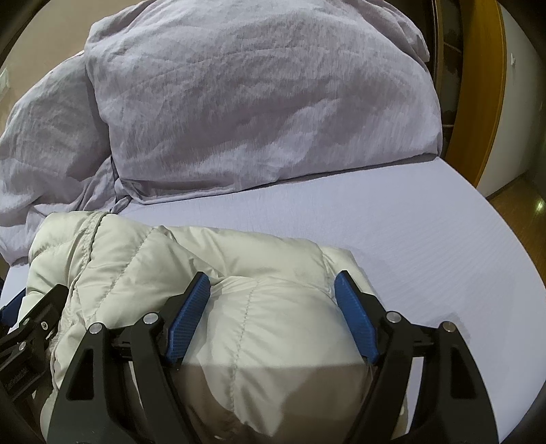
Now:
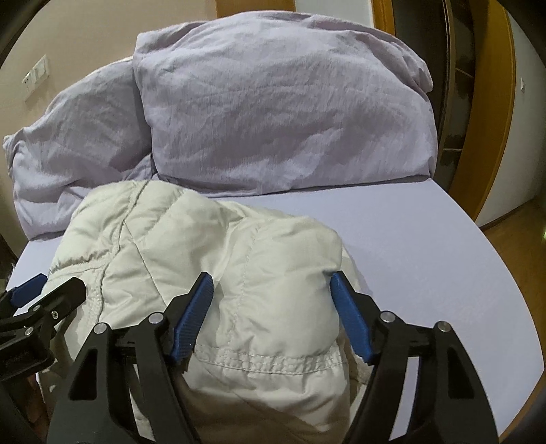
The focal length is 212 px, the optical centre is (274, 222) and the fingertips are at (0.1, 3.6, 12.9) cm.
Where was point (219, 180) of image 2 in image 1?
[186, 178]
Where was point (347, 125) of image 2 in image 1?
[344, 94]
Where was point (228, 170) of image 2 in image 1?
[196, 164]
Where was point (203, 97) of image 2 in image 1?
[157, 76]
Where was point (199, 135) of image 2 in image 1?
[156, 125]
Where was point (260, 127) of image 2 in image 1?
[232, 104]
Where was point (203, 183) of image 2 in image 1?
[169, 184]
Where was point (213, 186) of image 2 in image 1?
[181, 185]
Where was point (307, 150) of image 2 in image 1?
[296, 128]
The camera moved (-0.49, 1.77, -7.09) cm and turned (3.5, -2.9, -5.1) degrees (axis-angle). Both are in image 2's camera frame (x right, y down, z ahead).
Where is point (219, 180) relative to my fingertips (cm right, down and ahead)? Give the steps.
In image 1: (186, 178)
Lens distortion: too large to triangulate
Depth: about 32.9 cm
Right of the camera: about -8.9 cm
Down from the camera: about -6.8 cm
Offset = (right, down, depth) - fingertips = (-8.9, -6.8, 32.9) - (0.1, 3.6, 12.9) = (-9.0, -10.4, 20.0) cm
Would closing now pinch that exact spot? no
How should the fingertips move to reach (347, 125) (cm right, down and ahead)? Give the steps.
In image 1: (344, 94)
Lens distortion: too large to triangulate
Depth: about 28.1 cm
Right of the camera: about 11.0 cm
Down from the camera: about -14.7 cm
Offset = (right, down, depth) - fingertips = (11.0, -14.7, 28.1) - (0.1, 3.6, 12.9) = (10.9, -18.3, 15.2) cm
Would closing now pinch that exact spot? no
